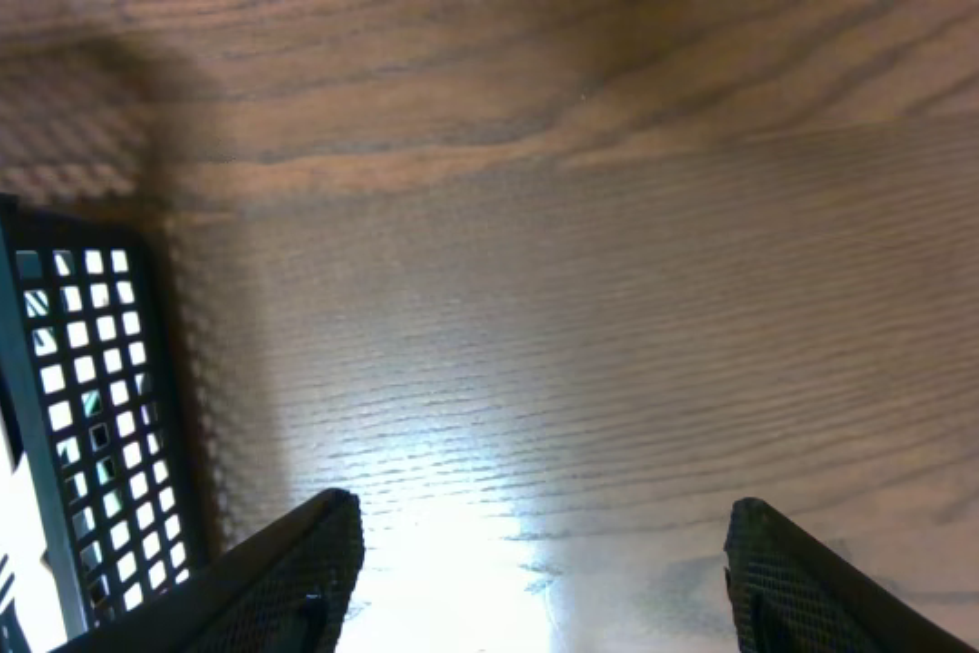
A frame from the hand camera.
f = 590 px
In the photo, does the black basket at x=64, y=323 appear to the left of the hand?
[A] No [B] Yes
B
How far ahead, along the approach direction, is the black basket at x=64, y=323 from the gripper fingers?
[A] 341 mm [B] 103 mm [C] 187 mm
B
